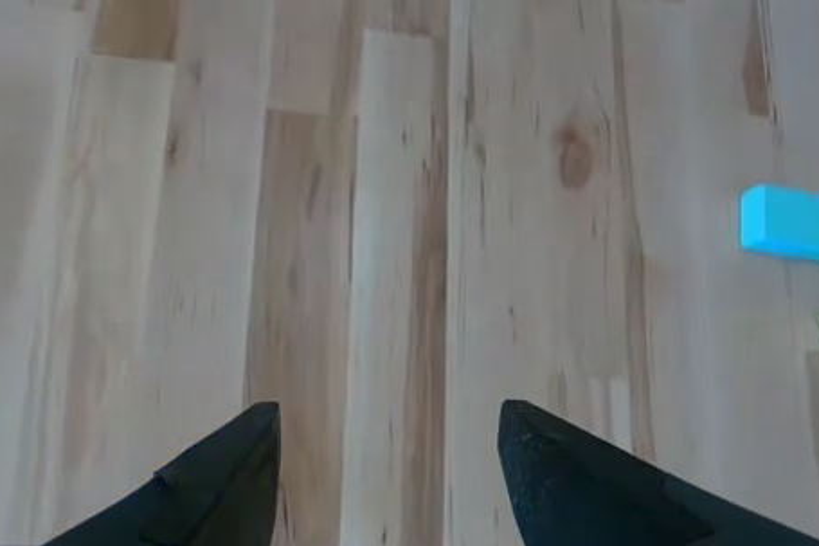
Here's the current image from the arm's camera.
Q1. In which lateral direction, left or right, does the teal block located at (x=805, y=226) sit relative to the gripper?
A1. My answer: right.

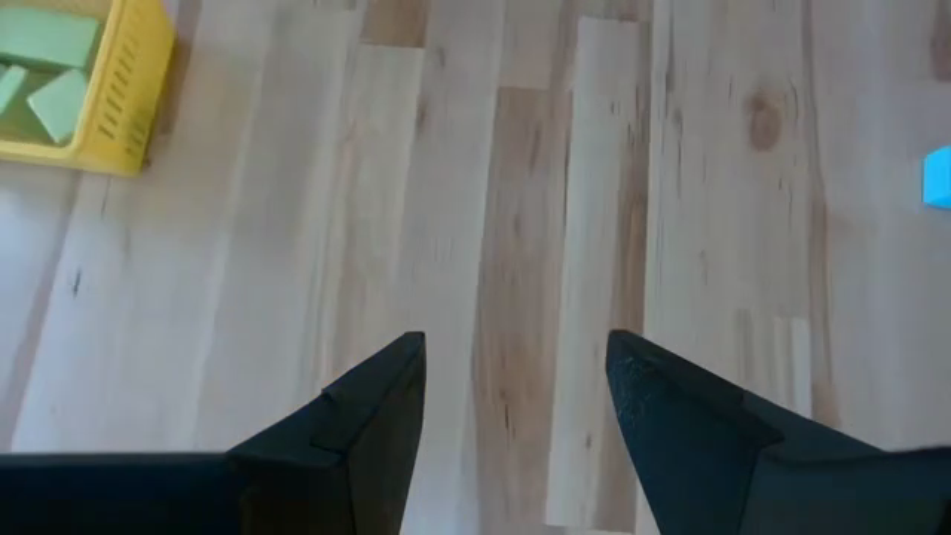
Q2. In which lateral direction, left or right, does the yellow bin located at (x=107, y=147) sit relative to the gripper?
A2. My answer: left.

